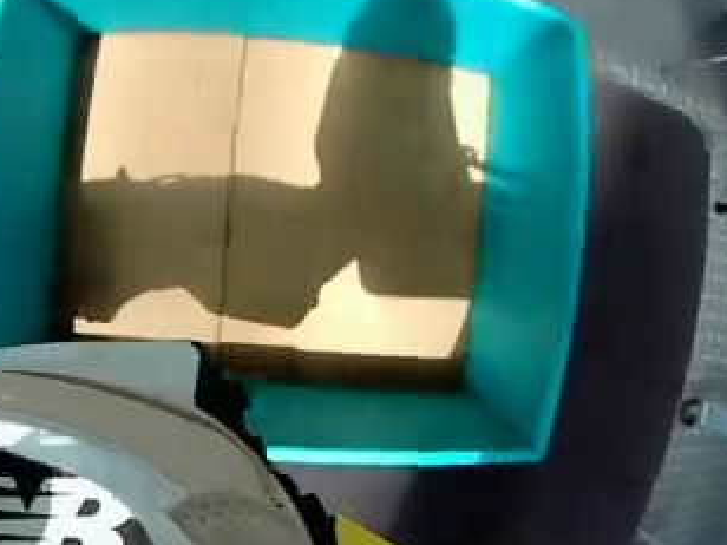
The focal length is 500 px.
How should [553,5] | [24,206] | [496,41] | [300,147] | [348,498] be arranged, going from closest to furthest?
[24,206] < [496,41] < [300,147] < [348,498] < [553,5]

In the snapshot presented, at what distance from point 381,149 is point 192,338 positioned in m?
0.216

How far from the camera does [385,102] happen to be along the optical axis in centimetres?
39.8

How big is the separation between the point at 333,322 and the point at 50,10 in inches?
13.12

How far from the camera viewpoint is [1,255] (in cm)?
25.8

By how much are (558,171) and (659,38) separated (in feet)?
5.328

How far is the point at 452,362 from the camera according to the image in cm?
42.5

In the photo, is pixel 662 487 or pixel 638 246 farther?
pixel 662 487

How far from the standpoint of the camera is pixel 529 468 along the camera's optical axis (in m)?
0.462

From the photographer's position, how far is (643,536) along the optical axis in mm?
1183

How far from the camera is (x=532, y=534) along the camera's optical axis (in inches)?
18.59

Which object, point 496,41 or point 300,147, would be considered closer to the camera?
point 496,41

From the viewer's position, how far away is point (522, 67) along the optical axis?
354 mm

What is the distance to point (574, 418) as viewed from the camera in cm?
46.9

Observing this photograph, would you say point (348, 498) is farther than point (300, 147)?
Yes

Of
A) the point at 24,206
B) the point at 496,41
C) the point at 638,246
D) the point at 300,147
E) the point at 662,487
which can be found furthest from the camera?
the point at 662,487

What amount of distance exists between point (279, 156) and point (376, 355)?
17.9 cm

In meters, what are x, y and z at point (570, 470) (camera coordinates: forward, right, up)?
(0.475, 0.229, -0.204)

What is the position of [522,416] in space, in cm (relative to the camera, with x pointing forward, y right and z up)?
(32.2, 11.2, -9.6)

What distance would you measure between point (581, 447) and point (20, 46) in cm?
61.0

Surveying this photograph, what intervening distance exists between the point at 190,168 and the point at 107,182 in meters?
0.068

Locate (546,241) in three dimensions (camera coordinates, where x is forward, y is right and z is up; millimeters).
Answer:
(322, 124, 23)

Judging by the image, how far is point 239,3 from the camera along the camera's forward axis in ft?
1.006
